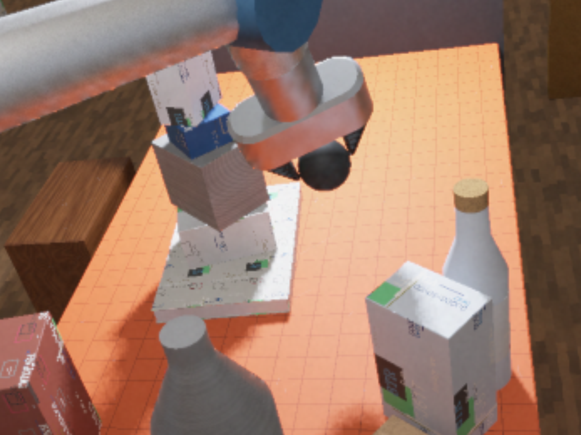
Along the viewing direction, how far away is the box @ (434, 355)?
The depth is 27.6 inches.

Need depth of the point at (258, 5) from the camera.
Somewhere near 23.5 inches.

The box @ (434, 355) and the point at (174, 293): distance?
Approximately 16.1 inches.

